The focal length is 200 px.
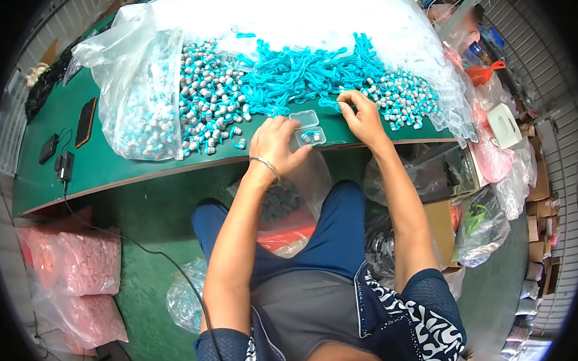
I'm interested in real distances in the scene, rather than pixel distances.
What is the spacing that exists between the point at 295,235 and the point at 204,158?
1.153 feet

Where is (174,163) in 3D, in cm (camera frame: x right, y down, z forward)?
(-21.8, -3.3, 33.1)

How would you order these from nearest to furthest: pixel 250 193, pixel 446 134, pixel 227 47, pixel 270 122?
pixel 250 193 < pixel 270 122 < pixel 227 47 < pixel 446 134

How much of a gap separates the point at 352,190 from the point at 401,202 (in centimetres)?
27.0

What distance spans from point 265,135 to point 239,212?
5.21 inches

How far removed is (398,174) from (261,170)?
24.4 cm

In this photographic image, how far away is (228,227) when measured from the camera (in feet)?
0.96

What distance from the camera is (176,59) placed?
0.26 m

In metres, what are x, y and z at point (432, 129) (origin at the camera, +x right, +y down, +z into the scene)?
(0.406, -0.148, 0.439)

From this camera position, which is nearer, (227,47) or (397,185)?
(397,185)

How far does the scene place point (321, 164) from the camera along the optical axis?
62.4cm

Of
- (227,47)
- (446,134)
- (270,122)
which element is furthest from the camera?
(446,134)

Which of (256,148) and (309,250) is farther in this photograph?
(309,250)

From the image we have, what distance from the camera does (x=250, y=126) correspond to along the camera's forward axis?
0.37m

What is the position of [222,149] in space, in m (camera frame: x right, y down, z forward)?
(-0.123, -0.057, 0.351)

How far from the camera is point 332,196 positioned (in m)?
0.59

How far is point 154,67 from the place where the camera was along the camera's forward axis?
0.845ft

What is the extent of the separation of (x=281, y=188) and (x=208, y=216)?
516 millimetres

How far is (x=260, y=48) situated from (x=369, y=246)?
0.97m

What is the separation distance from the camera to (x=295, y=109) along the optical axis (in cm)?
38.4

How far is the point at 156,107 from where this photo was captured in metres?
0.27

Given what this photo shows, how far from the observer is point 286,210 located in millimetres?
958
